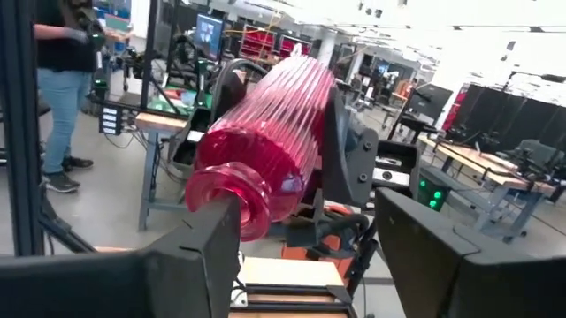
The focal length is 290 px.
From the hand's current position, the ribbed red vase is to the left.
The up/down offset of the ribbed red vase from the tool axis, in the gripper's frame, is 1.7 centimetres up.
